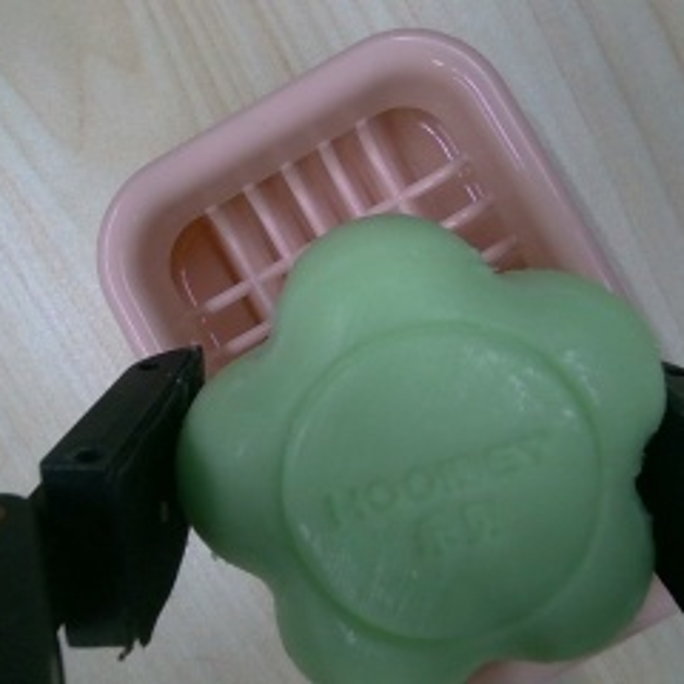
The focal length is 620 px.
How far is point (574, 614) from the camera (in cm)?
7.3
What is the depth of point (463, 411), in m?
0.07
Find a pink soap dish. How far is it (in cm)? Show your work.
Pixel: (394, 135)
Endpoints: (99, 242), (543, 152)
Size in pixels = sqrt((543 - 99)^2 + (242 - 152)^2) = 453 px
Physical size: about 8.4 cm
Distance from the camera = focal length * physical size / size in pixels = 620 * 8.4 / 453 = 11.5 cm
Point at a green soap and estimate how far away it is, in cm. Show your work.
Pixel: (411, 448)
Endpoints: (182, 436), (637, 468)
Size in pixels = sqrt((637 - 182)^2 + (468 - 436)^2) = 456 px
Physical size: about 5.6 cm
Distance from the camera = focal length * physical size / size in pixels = 620 * 5.6 / 456 = 7.6 cm
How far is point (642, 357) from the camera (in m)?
0.07
